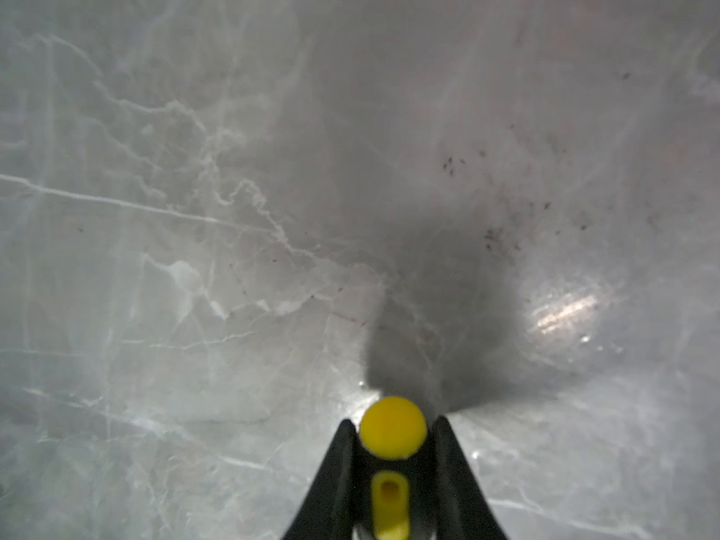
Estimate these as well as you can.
The spot at (471, 49) vs the spot at (310, 445), which is nearer the lens?
The spot at (471, 49)
Identify the one closer to the camera: the spot at (411, 291) or the spot at (456, 503).
The spot at (456, 503)
Would you say the spot at (414, 246) is behind the spot at (86, 212), depth-wise, from the camera's view? Answer yes or no.
No
what is distance of the spot at (437, 189) to the camera
Roughly is fine.
82 millimeters
what's the real distance the spot at (86, 212) to the spot at (310, 445)
Roughly is fine.
116 millimeters
Between the spot at (456, 503) and the spot at (471, 49), what's the distance? Roughly is fine.
97 millimeters
